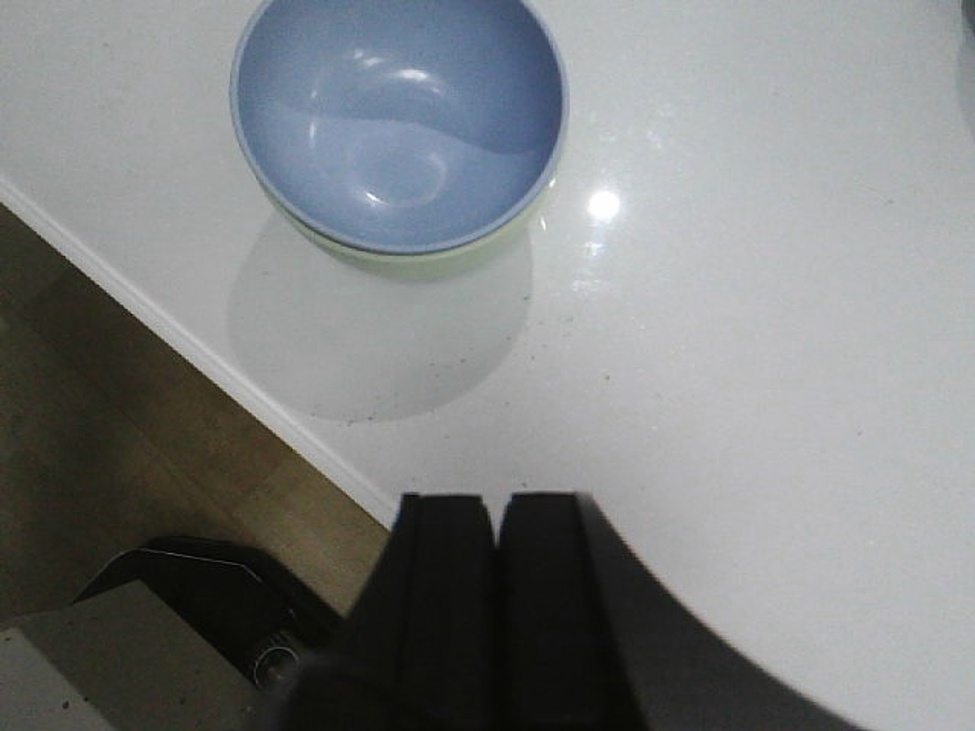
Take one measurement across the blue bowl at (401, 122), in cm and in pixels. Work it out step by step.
Actual size ≈ 12.9 cm
Opposite edges: (235, 127), (562, 127)
Apparent size = 562 - 235 = 327 px
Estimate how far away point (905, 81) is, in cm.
40.1
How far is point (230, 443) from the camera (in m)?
1.132
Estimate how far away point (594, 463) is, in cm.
32.3
